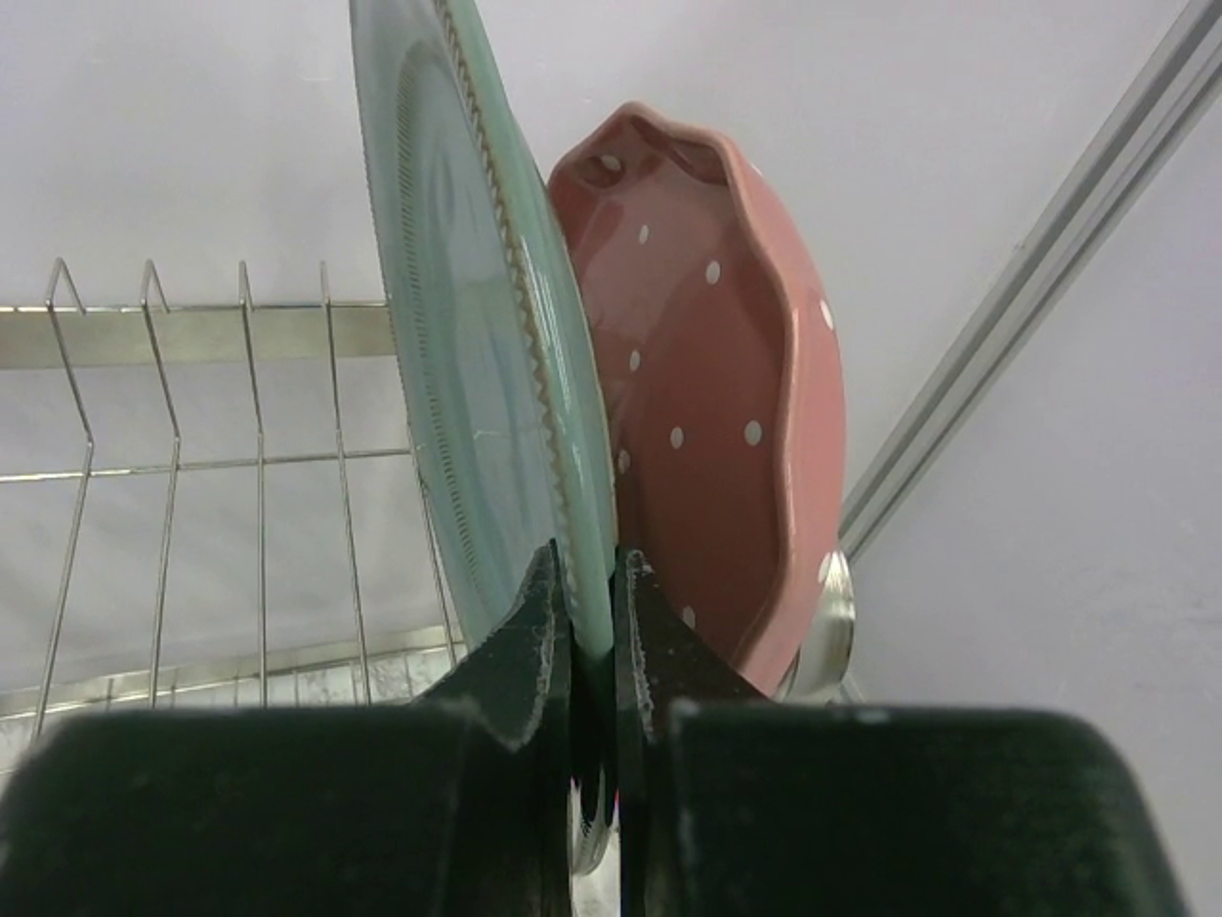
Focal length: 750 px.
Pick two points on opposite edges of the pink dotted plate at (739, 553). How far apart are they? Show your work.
True size ≈ 14.1 cm
Opposite edges: (663, 118), (777, 684)
Size in pixels = √((777 - 663)² + (684 - 118)²) = 577 px
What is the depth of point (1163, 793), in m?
0.459
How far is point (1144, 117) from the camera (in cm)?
40.7
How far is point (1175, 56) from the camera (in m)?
0.389
